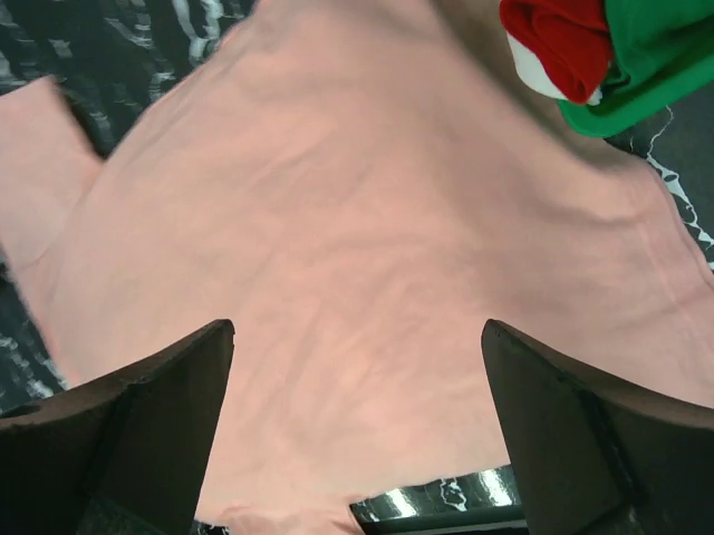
Taking depth into account, the surface at (25, 255) and the surface at (127, 449) are 534 millimeters apart.
Taking depth into account, the surface at (633, 482) and the surface at (98, 107) are 462 millimeters apart.
Taking depth into account, the surface at (431, 28) and the surface at (630, 132) are 147 millimeters apart.
The depth of the surface at (630, 132) is 279 millimeters.
The distance from the camera to the surface at (25, 255) is 492 millimeters.
